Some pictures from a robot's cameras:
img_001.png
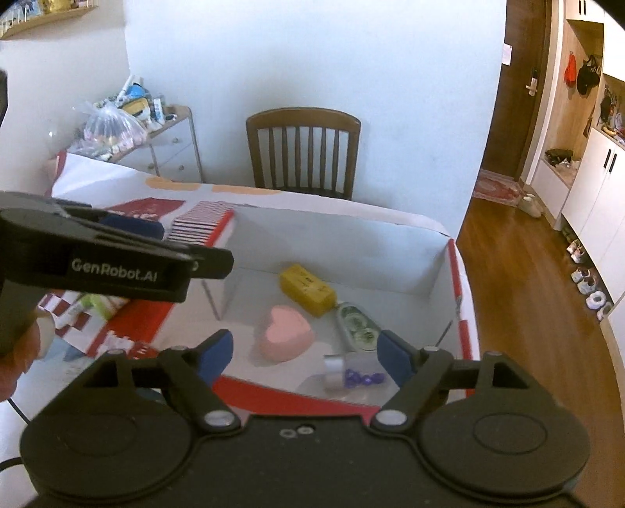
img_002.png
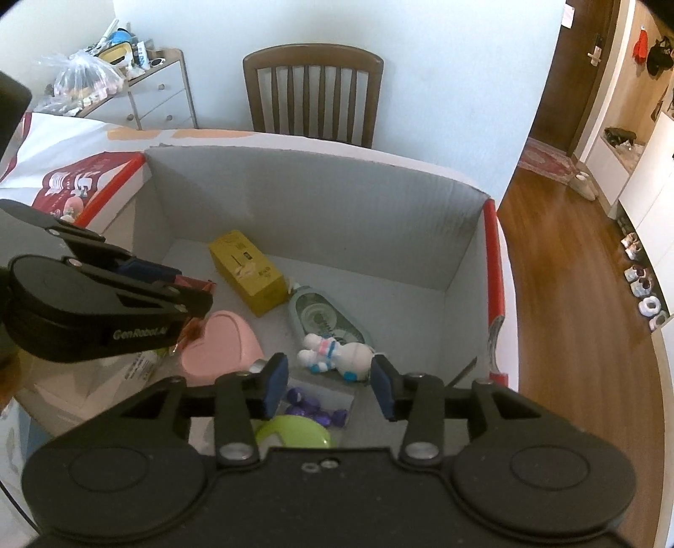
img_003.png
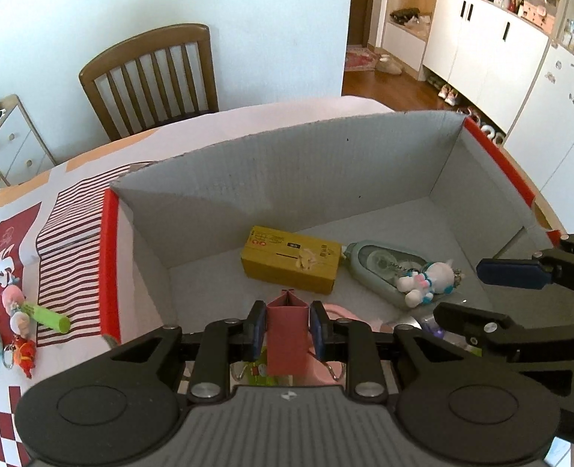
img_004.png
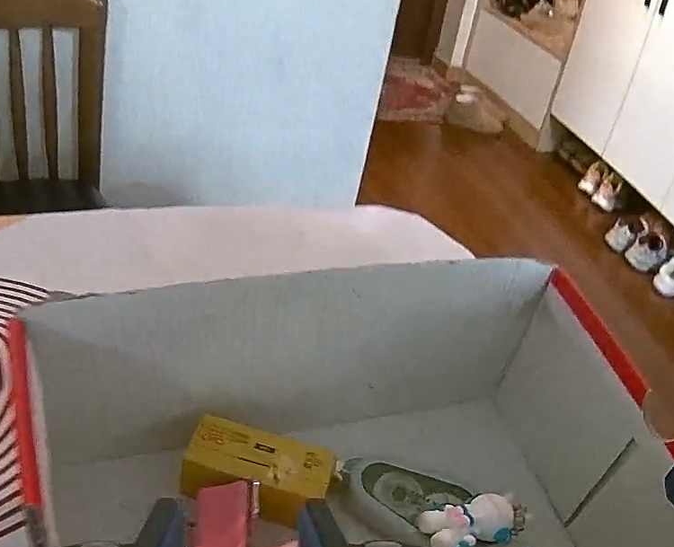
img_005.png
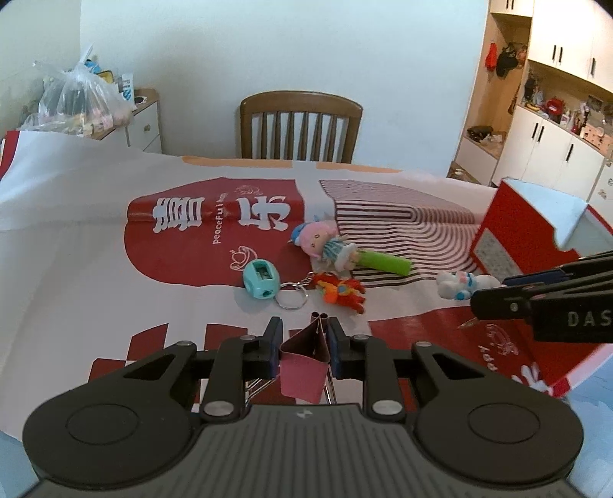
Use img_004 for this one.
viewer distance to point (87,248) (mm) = 461
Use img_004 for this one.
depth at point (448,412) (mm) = 407
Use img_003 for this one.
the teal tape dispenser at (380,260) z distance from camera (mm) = 221
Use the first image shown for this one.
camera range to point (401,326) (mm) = 357
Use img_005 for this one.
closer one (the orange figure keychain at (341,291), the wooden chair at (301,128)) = orange figure keychain
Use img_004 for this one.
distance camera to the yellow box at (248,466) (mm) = 310
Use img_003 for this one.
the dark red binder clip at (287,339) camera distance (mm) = 131
